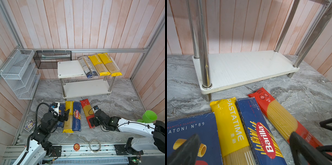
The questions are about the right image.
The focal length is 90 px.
Project the fingertip-to-rigatoni box at 172,135 vector onto the approach axis: how long is it, in millimetres? Use a full sentence.
Projected onto the approach axis, the distance from the fingertips to the rigatoni box at 172,135 comes to 62 millimetres.
If I wanted my jaws lined up with the rigatoni box at 172,135, how far would I slide sideways, in millimetres? Use a full sentence.
The lateral shift required before the jaws line up with the rigatoni box at 172,135 is 141 millimetres to the left.
